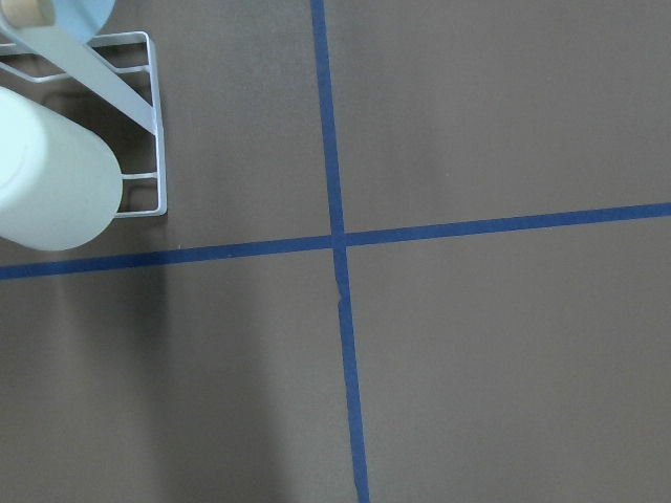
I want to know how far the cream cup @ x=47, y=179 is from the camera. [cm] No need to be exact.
Approximately 21 cm

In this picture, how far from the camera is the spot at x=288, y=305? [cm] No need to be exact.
Approximately 36 cm

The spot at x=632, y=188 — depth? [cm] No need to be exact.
Approximately 36 cm

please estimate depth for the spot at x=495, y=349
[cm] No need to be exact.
Approximately 36 cm

